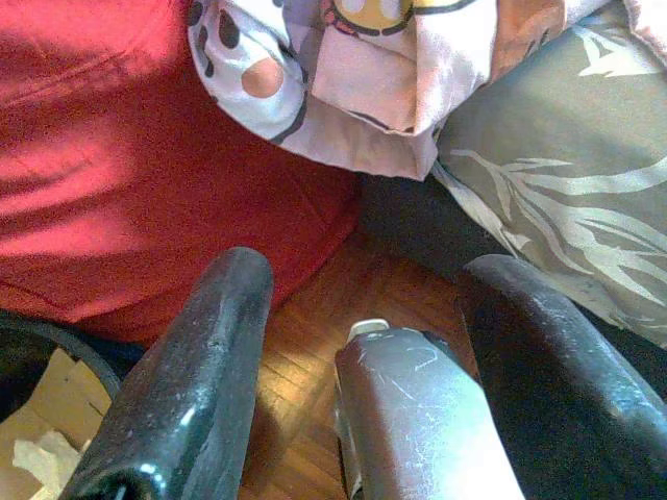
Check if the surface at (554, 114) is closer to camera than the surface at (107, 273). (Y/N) Y.
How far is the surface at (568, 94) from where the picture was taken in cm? About 27.8 centimetres from the camera.
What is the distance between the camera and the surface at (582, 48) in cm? I'd estimate 26.5 centimetres.
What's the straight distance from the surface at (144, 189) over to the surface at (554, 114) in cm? I'd say 30.6 centimetres.
